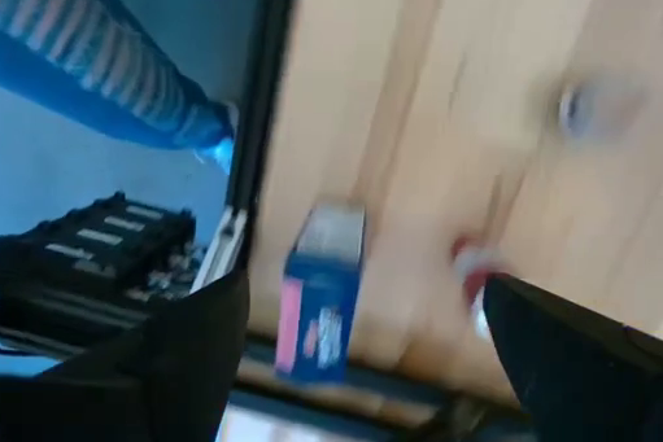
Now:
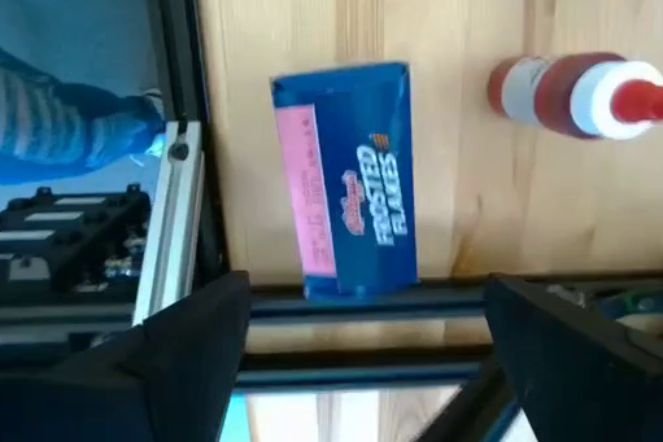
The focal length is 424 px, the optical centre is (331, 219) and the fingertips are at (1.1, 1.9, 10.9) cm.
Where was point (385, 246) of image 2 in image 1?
[321, 370]
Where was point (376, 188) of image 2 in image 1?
[327, 333]
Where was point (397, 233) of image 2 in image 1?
[331, 364]
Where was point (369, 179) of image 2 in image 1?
[323, 327]
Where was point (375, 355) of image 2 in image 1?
[325, 409]
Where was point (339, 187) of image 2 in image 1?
[306, 326]
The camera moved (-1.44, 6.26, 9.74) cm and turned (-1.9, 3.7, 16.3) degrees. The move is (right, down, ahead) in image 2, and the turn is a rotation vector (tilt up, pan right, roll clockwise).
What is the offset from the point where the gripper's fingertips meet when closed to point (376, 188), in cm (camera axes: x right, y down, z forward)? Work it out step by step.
Match in image 1: (327, 333)
Lens distortion: small
Corrected for the turn = (327, 333) rotated by (1.9, -3.7, -16.3) degrees = (330, 319)
Shift in y = 319 − 188 = 131 px
Pixels from centre = 319 − 219 = 100 px
Depth = (focal length × move down − pixels from centre × move ahead) / shift = (424 × 6.26 − 100 × 9.74) / 131 = (2654.24 − 974) / 131 = 1680.24 / 131 = 12.8 cm
Right of the camera = (x − centre x) × depth / focal length = (376 − 331) × 12.8 / 424 = 1.4 cm
Down from the camera = (y − centre y) × depth / focal length = (188 − 219) × 12.8 / 424 = -0.9 cm
Offset = (right, down, depth) − fingertips = (1.4, -0.9, 12.8) − (1.1, 1.9, 10.9) = (0.3, -2.8, 1.9) cm
If I closed now, would that point be between the fingertips? no
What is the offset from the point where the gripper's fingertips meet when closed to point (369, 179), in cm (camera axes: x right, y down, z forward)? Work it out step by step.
Match in image 1: (323, 327)
Lens distortion: small
Corrected for the turn = (323, 327) rotated by (1.9, -3.7, -16.3) degrees = (325, 314)
Shift in y = 314 − 179 = 135 px
Pixels from centre = 314 − 219 = 95 px
Depth = (focal length × move down − pixels from centre × move ahead) / shift = (424 × 6.26 − 95 × 9.74) / 135 = (2654.24 − 925.3) / 135 = 1728.94 / 135 = 12.8 cm
Right of the camera = (x − centre x) × depth / focal length = (369 − 331) × 12.8 / 424 = 1.1 cm
Down from the camera = (y − centre y) × depth / focal length = (179 − 219) × 12.8 / 424 = -1.2 cm
Offset = (right, down, depth) − fingertips = (1.1, -1.2, 12.8) − (1.1, 1.9, 10.9) = (0.0, -3.1, 1.9) cm
If I closed now, would that point be between the fingertips? no
